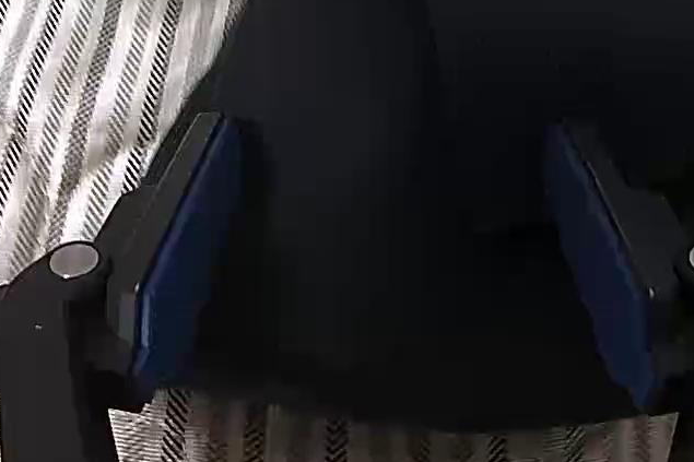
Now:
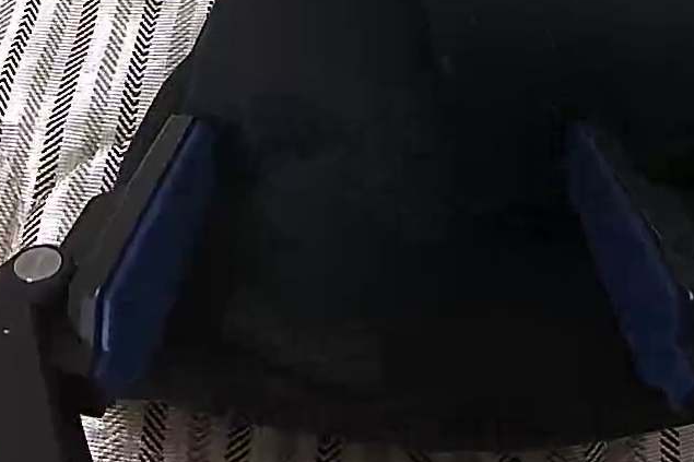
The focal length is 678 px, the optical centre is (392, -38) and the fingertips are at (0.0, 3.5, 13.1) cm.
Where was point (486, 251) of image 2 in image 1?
[483, 254]
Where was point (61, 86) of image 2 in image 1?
[84, 87]
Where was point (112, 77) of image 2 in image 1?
[133, 81]
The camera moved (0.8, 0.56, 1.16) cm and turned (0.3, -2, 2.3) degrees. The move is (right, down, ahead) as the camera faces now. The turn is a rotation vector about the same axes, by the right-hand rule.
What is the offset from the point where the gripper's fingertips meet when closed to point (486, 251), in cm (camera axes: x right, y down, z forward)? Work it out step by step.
Same point in image 1: (483, 254)
Lens distortion: too large to triangulate
Depth ≈ 11.1 cm
Right of the camera ≈ 1.7 cm
Down from the camera ≈ 5.1 cm
Offset = (right, down, depth) - fingertips = (1.7, 5.1, 11.1) - (0.0, 3.5, 13.1) = (1.7, 1.6, -2.0) cm
Would the fingertips close on that exact spot? maybe
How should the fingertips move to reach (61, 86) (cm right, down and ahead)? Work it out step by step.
Same point in image 1: (84, 87)
Lens distortion: too large to triangulate
Depth ≈ 13.6 cm
Right of the camera ≈ -7.3 cm
Down from the camera ≈ 2.7 cm
Offset = (right, down, depth) - fingertips = (-7.3, 2.7, 13.6) - (0.0, 3.5, 13.1) = (-7.3, -0.8, 0.5) cm
Would the fingertips close on that exact spot? no
